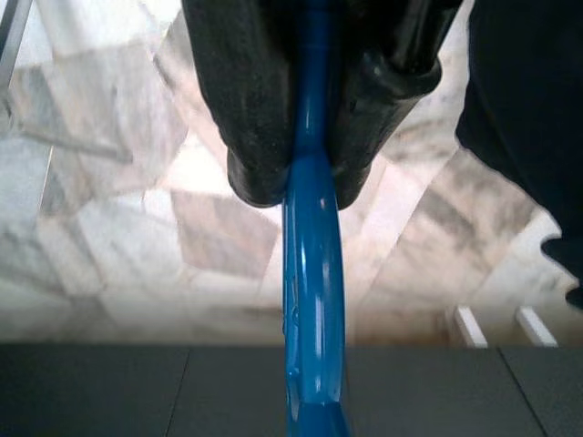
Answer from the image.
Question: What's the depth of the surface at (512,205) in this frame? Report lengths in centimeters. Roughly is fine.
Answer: Depth: 92 centimeters.

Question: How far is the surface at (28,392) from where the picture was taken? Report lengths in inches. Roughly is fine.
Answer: It's roughly 32 inches from the lens.

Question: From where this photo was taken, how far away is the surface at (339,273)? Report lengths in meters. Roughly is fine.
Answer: The surface at (339,273) sits about 0.07 meters away.

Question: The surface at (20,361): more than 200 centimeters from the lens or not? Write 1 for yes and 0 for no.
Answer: 0

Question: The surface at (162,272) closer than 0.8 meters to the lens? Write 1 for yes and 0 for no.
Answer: 0

